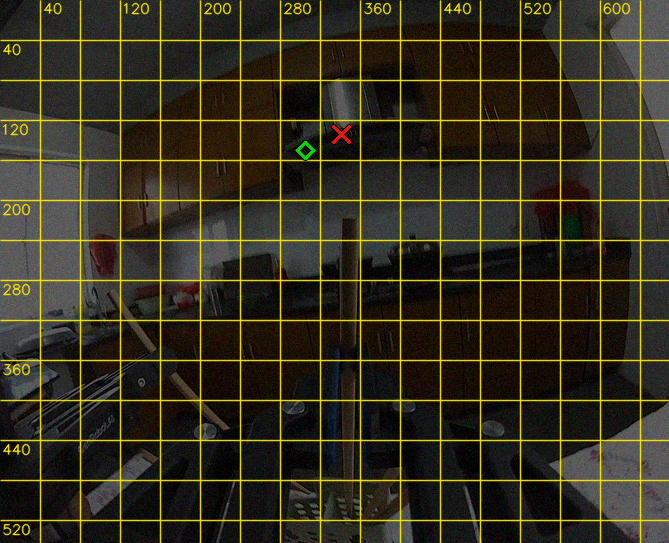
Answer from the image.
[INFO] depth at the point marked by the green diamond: 1.56 metres
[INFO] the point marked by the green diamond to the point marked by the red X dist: 0.24 metres
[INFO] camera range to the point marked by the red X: 1.45 metres
